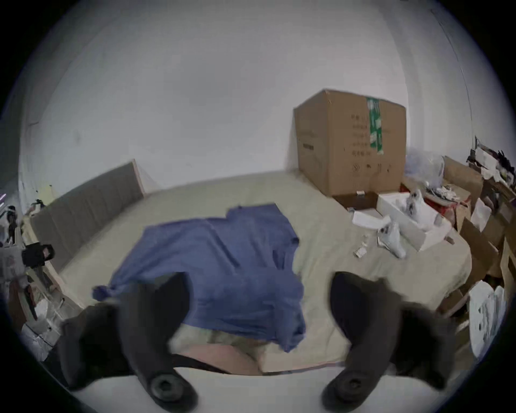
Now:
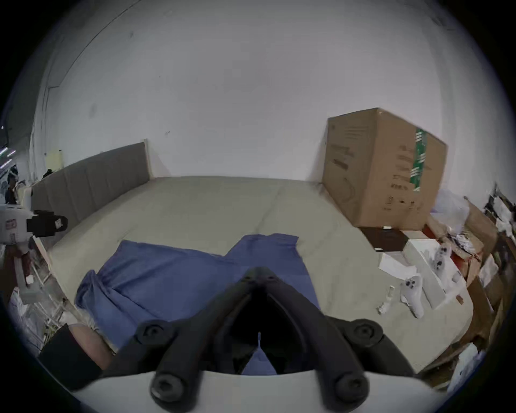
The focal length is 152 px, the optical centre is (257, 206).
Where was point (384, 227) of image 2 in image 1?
[358, 193]
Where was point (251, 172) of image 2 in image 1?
[233, 171]
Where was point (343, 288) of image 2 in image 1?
[319, 241]
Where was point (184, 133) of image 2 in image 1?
[167, 147]
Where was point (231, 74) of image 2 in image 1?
[200, 87]
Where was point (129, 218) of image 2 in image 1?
[133, 227]
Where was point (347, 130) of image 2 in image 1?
[307, 116]
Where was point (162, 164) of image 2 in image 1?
[152, 180]
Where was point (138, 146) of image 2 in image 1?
[126, 167]
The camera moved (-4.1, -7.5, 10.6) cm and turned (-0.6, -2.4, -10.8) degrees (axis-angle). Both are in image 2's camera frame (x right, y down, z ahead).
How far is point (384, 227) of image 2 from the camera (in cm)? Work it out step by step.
In image 1: (358, 193)
Lens distortion: too large to triangulate
Estimated depth ≈ 54.3 cm
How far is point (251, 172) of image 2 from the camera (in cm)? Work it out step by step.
In image 1: (233, 171)
Lens distortion: small
Without the rotation = (233, 171) rotated by (0.6, 2.4, 10.8) degrees = (246, 166)
Shift in y = 166 − 172 = -6 px, too small to triangulate
Estimated depth ≈ 113.4 cm
